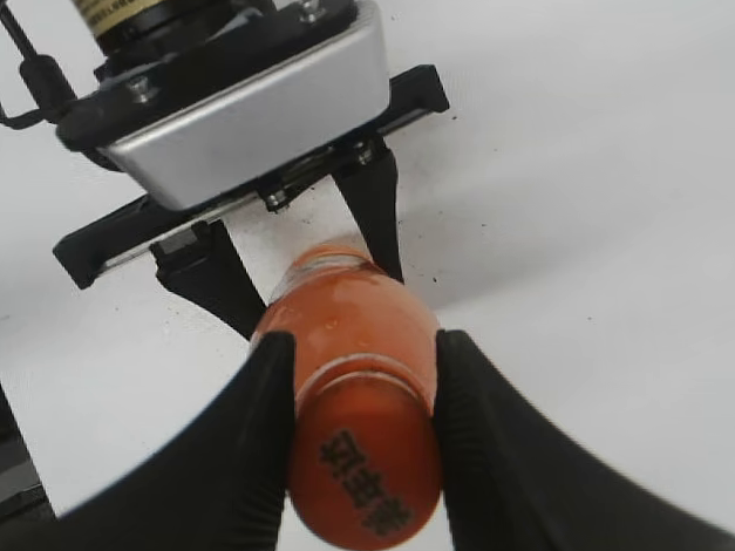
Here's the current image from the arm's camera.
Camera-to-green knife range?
I can't find the green knife in this picture.
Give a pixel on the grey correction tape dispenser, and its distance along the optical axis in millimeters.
I can't find the grey correction tape dispenser in this picture.
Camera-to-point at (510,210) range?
Close to 352 mm.
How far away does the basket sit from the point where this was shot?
This photo doesn't show any basket.
